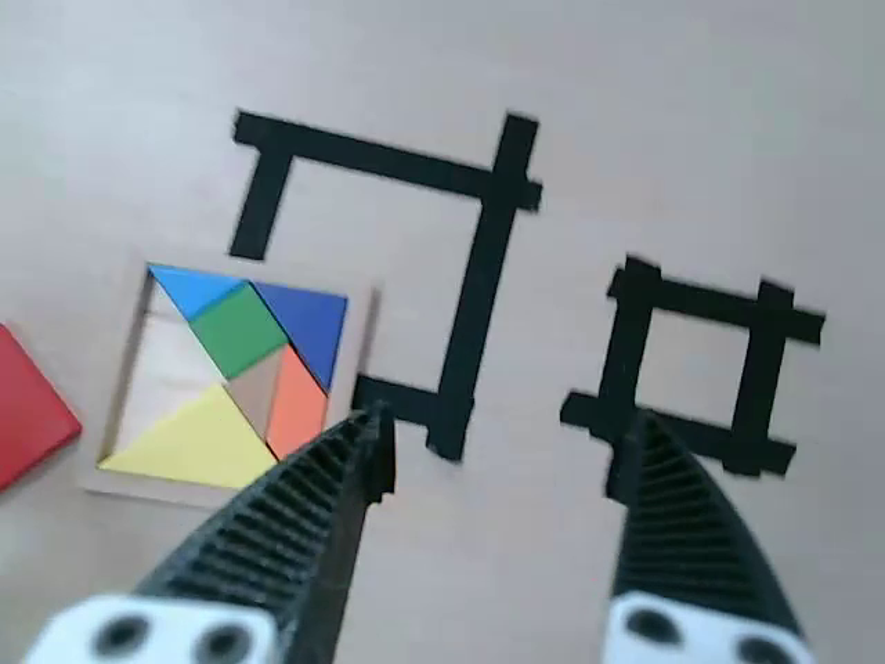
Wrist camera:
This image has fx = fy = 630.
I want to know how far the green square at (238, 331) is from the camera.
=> ~29.6 centimeters.
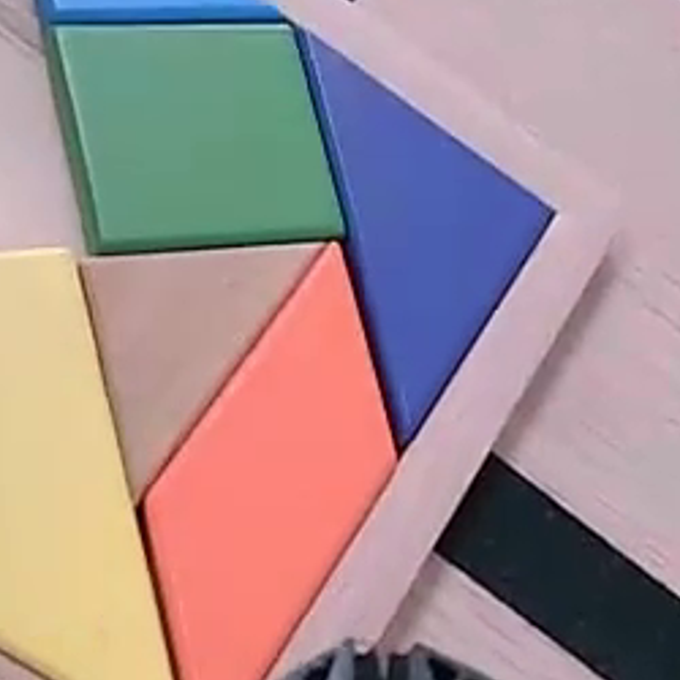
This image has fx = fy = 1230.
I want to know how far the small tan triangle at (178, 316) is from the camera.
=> ~16.8 centimeters.
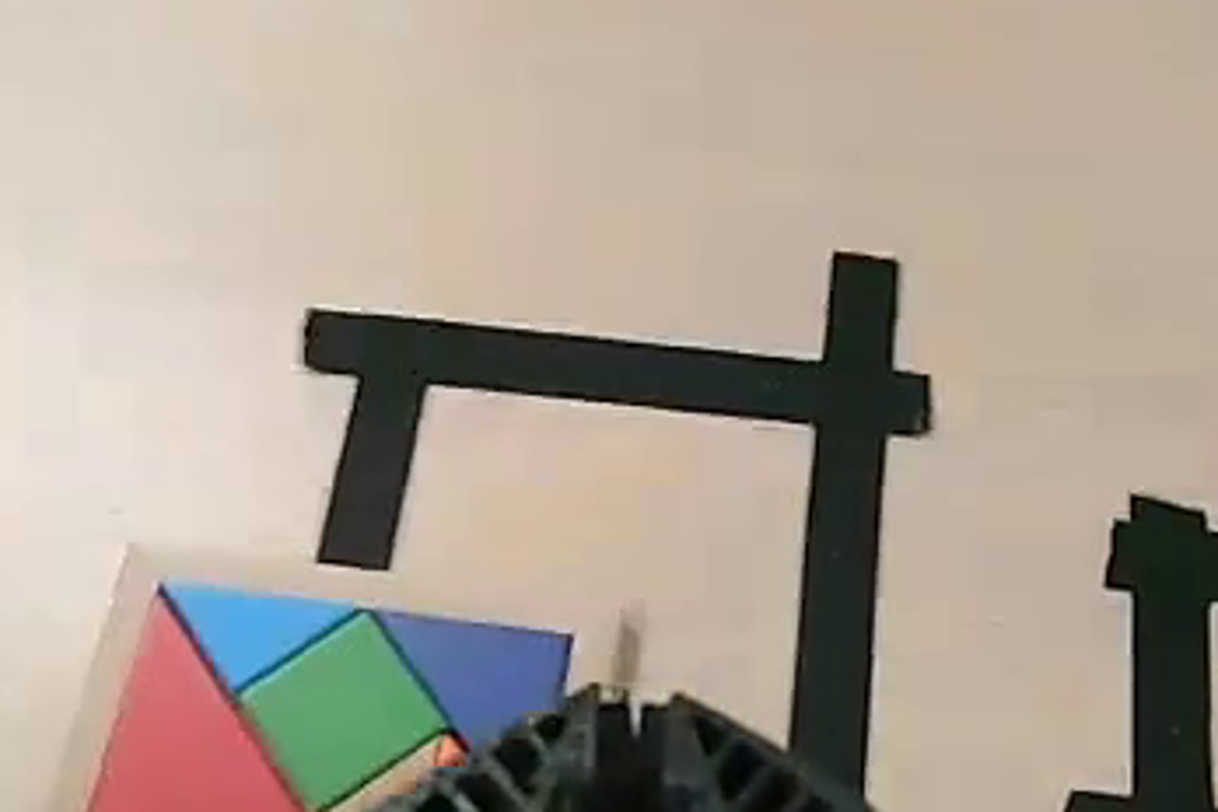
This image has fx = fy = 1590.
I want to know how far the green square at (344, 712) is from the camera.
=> ~36.7 centimeters.
